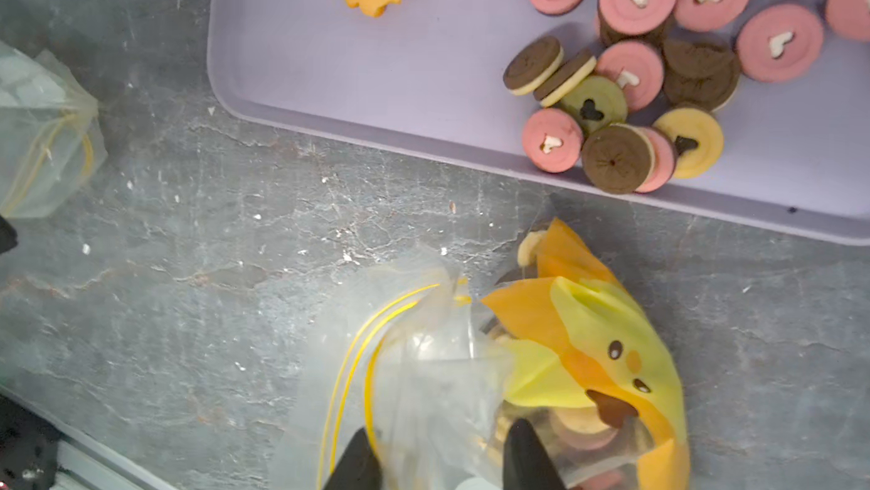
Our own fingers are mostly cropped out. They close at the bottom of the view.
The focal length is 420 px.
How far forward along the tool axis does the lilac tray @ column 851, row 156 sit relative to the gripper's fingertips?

Around 4.6 inches

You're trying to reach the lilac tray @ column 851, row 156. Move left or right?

Right

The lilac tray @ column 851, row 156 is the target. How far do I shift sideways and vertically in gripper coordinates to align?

7.2 inches to the right and 1.1 inches up

